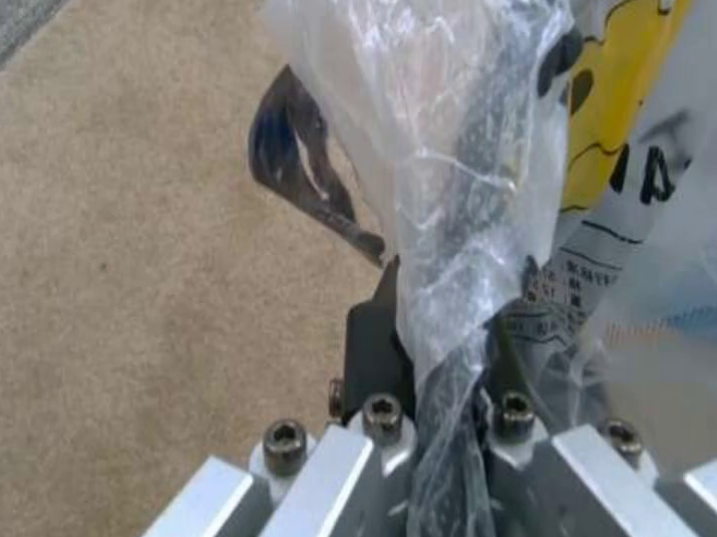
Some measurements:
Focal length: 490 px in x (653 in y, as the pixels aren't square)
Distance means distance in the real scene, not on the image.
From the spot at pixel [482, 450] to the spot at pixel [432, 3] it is 6.9 cm.
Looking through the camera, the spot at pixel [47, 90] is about 55.1 cm away.
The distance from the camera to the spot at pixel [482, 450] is 10.0 cm.
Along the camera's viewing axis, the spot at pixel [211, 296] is 49.6 cm out.
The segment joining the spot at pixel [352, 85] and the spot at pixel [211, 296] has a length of 42.0 cm.
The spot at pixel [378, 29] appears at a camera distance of 10.4 cm.
